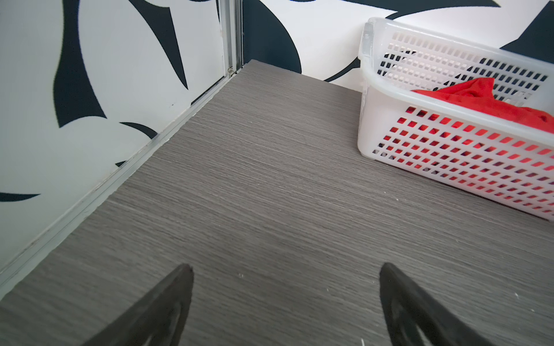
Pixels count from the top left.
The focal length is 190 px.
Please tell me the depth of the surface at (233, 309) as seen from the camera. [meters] Approximately 0.142 m.
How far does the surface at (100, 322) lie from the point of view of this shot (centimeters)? Approximately 12.8 cm.
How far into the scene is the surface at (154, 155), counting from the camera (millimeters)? Its depth is about 220 mm.
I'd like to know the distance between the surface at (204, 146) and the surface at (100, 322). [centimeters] roughly 16.6 cm
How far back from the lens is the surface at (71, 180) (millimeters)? Approximately 215 mm.
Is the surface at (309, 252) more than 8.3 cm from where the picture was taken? Yes.
